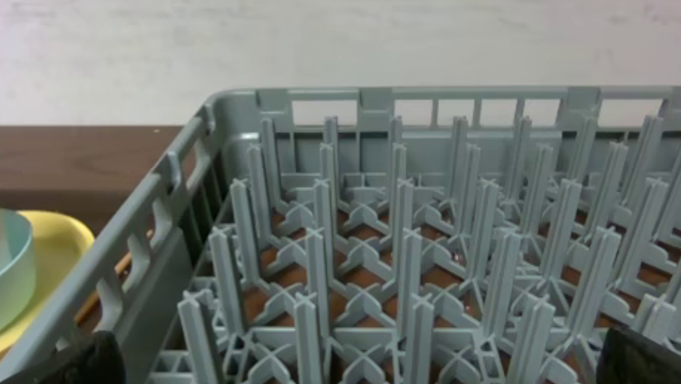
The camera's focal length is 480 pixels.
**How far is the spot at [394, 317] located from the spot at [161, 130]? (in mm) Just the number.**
429

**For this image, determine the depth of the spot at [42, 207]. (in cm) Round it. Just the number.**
46

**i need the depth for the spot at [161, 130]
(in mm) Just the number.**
617

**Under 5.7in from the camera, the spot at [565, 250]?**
No.

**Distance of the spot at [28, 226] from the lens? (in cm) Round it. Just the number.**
35

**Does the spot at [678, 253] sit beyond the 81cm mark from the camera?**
No.

